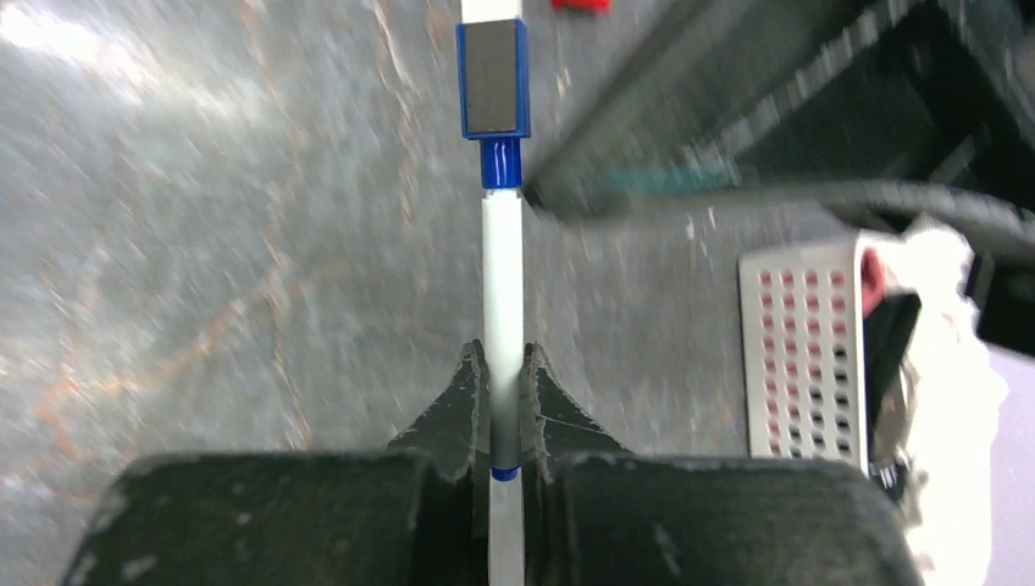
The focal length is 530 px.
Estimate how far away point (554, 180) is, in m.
0.113
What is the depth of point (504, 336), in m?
0.122
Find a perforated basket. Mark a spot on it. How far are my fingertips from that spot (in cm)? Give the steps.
Where the fingertips would meet: pixel (509, 354), depth ≈ 15.0 cm
Perforated basket: pixel (800, 281), depth ≈ 32.9 cm
Ahead = object depth − fingertip depth = 32.9 − 15.0 = 17.9 cm
Right of the fingertips ≈ 18.1 cm
Down from the fingertips ≈ -2.5 cm
Distance = √(ahead² + right² + down²) = √(17.9² + 18.1² + (-2.5)²) = 25.6 cm
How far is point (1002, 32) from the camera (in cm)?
10.1
